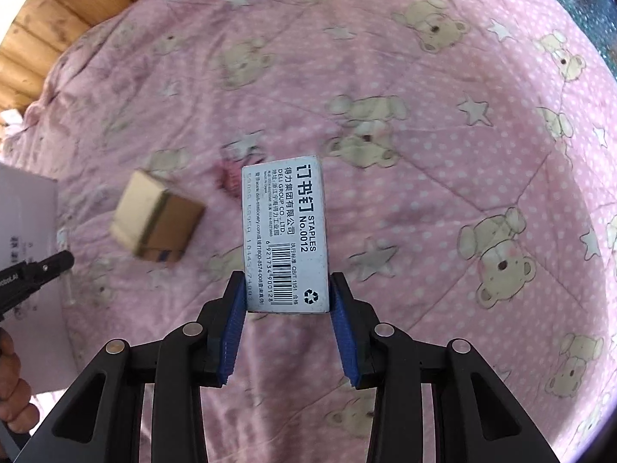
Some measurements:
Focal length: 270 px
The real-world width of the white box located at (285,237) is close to 0.035 meters.
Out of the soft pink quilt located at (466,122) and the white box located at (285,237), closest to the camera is the white box.
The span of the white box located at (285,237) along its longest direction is 0.066 meters.
